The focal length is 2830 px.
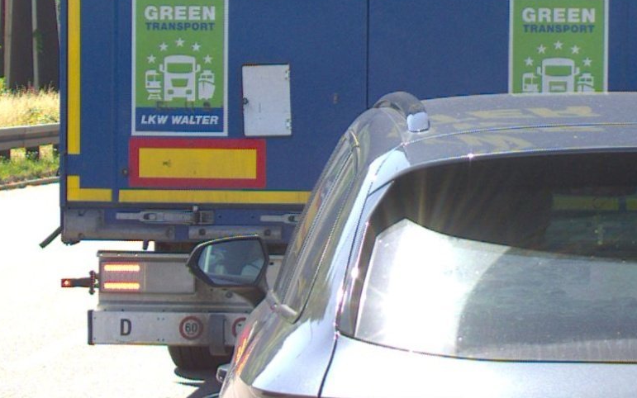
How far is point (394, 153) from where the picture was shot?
17.2 ft

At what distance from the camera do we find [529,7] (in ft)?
37.4

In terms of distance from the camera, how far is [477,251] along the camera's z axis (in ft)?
14.9

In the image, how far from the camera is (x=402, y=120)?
5.75 metres

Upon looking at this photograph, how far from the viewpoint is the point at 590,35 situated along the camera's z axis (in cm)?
1142

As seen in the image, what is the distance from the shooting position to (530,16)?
449 inches

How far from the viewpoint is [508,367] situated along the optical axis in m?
4.36

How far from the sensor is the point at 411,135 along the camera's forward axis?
5.43m

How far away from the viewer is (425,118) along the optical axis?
18.5 ft
